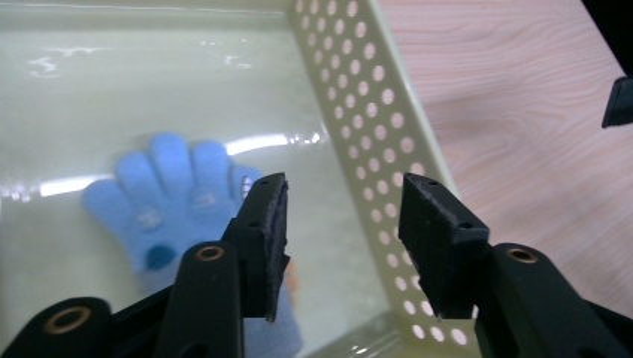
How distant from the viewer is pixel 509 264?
65 millimetres

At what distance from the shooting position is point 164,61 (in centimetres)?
21.1

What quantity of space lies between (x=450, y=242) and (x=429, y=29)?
1.055 ft

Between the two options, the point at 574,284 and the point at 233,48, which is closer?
the point at 233,48

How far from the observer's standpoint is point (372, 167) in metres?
0.208

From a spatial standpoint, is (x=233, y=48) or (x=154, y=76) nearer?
(x=154, y=76)

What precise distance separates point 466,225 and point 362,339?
16.3 cm

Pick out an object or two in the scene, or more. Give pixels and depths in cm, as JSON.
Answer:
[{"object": "glove", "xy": [172, 194], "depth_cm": 17.2}, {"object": "basket wall", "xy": [366, 127], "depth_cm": 20.5}]

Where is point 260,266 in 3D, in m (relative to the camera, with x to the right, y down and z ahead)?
(-0.013, 0.020, 0.073)

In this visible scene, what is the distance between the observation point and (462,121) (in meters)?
0.309

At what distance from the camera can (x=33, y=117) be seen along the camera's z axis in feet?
0.571

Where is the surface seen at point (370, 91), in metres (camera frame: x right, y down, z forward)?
(0.033, -0.053, 0.195)

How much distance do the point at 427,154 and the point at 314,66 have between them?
117 millimetres

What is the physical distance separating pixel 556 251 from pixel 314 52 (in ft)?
0.943

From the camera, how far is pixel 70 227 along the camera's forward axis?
166mm

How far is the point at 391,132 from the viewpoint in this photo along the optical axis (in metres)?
0.187

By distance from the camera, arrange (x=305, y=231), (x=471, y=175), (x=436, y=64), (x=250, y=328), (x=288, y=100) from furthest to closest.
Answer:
(x=436, y=64)
(x=471, y=175)
(x=288, y=100)
(x=305, y=231)
(x=250, y=328)

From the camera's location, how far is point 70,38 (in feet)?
0.634
